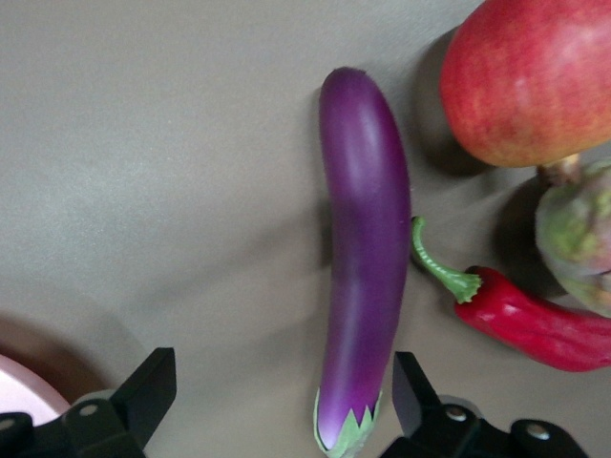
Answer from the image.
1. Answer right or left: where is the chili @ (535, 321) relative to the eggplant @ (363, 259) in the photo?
right
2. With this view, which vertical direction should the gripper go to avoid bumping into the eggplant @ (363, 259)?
down
